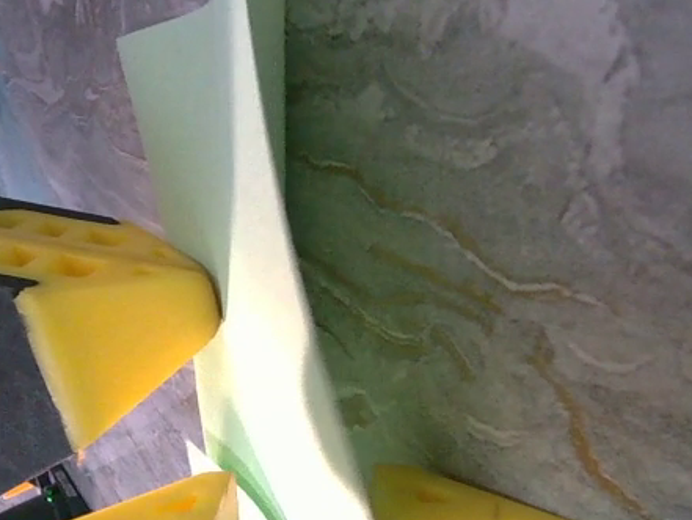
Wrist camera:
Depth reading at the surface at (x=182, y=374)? 171 mm
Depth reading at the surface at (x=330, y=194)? 93 mm
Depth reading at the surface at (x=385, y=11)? 74 mm
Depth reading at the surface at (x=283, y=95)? 95 mm
